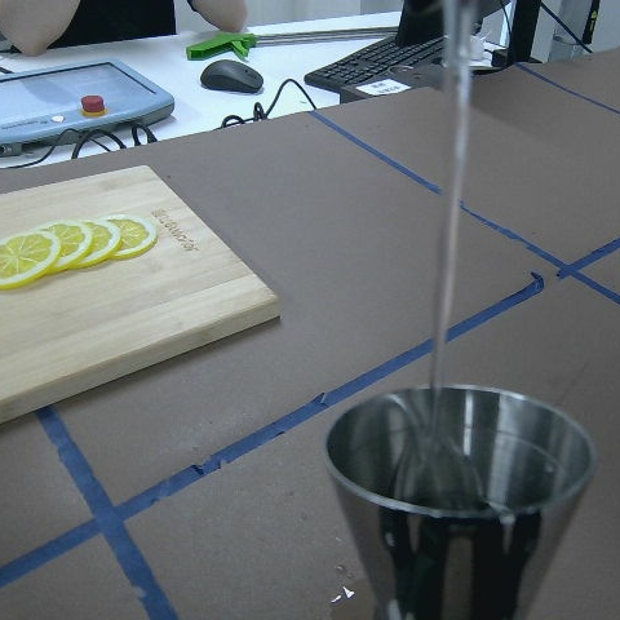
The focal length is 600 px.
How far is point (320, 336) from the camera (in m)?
0.42
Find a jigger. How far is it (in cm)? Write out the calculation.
Position in the image: (442, 558)
Edge pixels: (341, 503), (576, 503)
Size in pixels = 576 − 341 = 235 px
Real size ≈ 4.7 cm
Distance = focal length × real size ÷ size in pixels = 600 × 4.7 ÷ 235 = 12.0 cm
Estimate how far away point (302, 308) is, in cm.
44.6
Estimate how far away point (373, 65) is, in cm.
116.3
